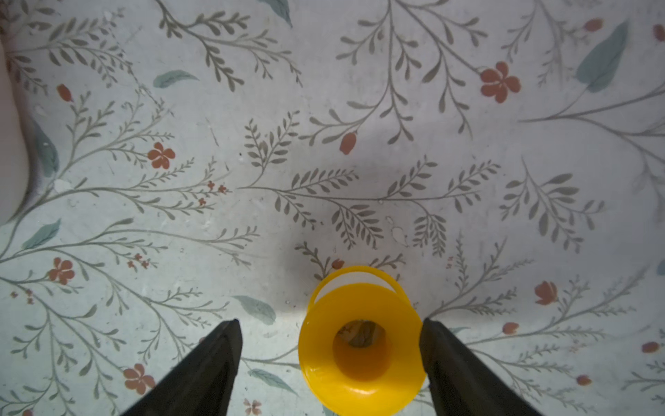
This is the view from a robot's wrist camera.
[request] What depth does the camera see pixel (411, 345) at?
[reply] 4 inches
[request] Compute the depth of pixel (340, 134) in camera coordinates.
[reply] 5 inches
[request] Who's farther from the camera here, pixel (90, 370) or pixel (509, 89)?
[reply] pixel (90, 370)
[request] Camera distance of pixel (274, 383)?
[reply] 5 inches
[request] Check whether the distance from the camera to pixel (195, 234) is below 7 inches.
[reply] yes
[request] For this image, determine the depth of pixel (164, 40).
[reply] 5 inches
